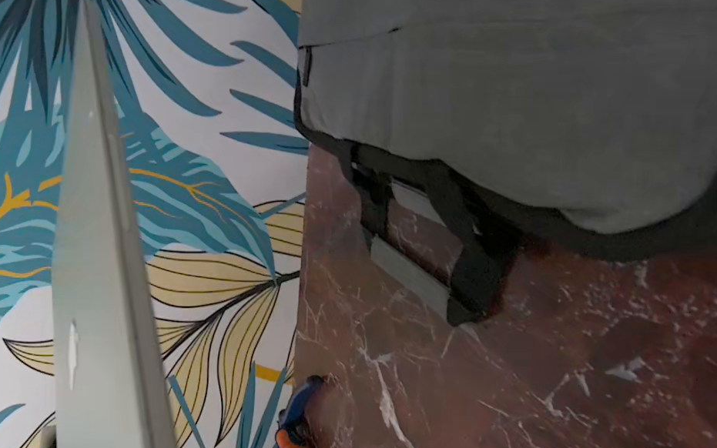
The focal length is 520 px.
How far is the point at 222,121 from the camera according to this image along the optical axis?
600mm

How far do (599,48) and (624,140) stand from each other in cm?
3.2

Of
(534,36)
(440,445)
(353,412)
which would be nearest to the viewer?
(534,36)

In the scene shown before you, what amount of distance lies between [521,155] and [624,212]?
47 millimetres

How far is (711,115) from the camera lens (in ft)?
0.532

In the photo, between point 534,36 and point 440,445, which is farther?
point 440,445

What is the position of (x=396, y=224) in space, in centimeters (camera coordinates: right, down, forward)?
(2.3, 0.1, 39.1)

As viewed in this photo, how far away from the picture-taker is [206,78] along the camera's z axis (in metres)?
0.584

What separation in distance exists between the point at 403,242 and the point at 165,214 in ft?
1.084

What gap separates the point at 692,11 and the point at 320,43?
12.32 inches

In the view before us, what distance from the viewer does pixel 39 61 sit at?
19.95 inches

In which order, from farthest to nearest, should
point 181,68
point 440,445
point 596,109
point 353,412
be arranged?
point 181,68, point 353,412, point 440,445, point 596,109

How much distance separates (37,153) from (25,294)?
152 millimetres

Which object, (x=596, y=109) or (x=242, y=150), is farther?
(x=242, y=150)

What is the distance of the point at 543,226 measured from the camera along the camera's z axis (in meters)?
0.214

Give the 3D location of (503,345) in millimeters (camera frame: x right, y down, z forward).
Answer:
(71, 59, 287)

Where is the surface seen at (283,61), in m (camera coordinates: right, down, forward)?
(-0.094, -0.179, 0.620)

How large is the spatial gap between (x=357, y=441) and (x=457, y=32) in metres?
0.319

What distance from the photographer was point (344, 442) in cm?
46.4

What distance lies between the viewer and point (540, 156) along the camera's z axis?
21.1 cm

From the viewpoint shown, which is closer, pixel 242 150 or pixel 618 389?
pixel 618 389

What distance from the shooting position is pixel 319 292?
1.750 feet

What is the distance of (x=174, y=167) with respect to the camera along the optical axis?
1.914 ft
